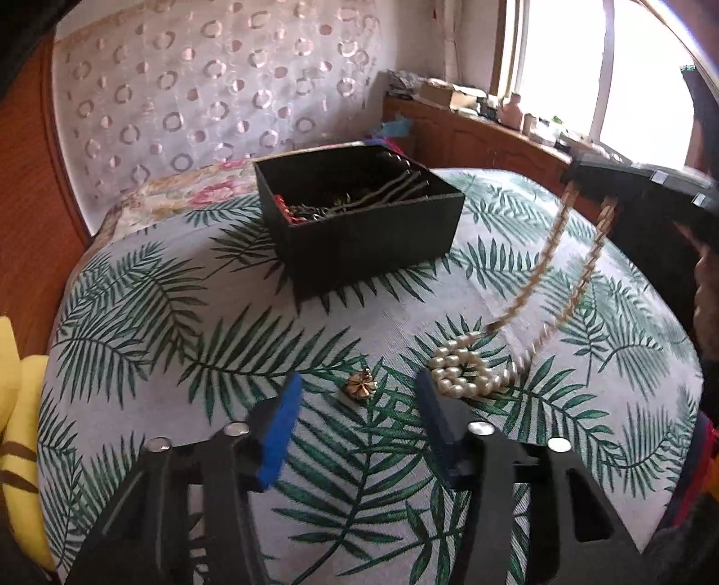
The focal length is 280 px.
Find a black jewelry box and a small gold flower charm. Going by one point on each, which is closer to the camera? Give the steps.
Black jewelry box: pixel (326, 254), depth ≈ 15.9 cm
Small gold flower charm: pixel (360, 386), depth ≈ 13.6 cm
Compare the depths: 13.6 < 15.9
Answer: small gold flower charm
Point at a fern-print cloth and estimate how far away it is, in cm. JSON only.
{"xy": [183, 323], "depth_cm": 16.1}
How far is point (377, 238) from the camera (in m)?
0.168
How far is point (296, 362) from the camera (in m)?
0.149
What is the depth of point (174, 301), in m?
0.173
